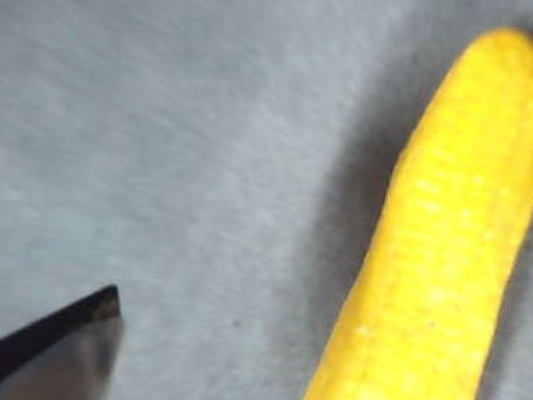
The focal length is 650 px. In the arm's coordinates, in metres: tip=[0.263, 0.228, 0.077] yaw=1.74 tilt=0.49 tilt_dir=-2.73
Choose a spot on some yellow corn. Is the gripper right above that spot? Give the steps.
Yellow corn: at (389, 399)
Spot straight below the gripper: (371, 293)
Error right in the image ≈ 0.005 m
Error up in the image ≈ -0.025 m
Image right, in the arm's axes = (cos(yaw), sin(yaw)) = (cos(1.74), sin(1.74)) = (-0.168, 0.986)
Image up, in the arm's axes = (-sin(yaw), cos(yaw)) = (-0.986, -0.168)
Move = error right × image right + error up × image up = 0.005 × (-0.168, 0.986) + (-0.025) × (-0.986, -0.168) = (0.024, 0.009) m
New position = tip + move = (0.263, 0.228) + (0.024, 0.009) = (0.287, 0.237) m
Distance to move = √(0.024² + 0.009²) = 0.026 m
Lined up (within 0.02 m)? 0.026 ≥ 0.02, so no
